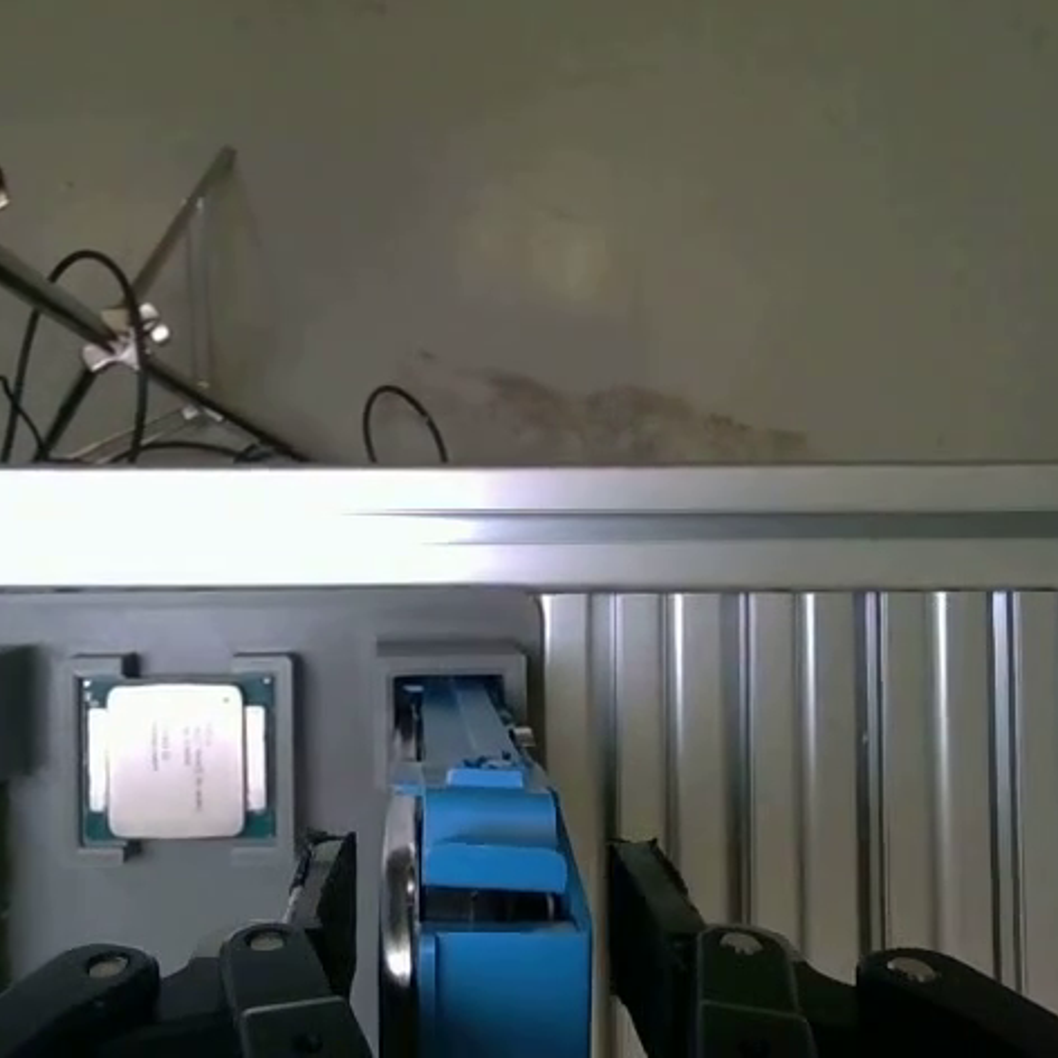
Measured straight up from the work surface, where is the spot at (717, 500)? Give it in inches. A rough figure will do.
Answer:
0 inches
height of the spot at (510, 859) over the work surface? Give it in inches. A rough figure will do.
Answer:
6 inches
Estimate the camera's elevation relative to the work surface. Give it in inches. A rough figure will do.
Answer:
10 inches
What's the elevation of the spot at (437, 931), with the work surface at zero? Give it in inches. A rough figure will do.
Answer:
6 inches
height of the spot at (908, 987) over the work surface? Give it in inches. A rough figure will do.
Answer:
7 inches
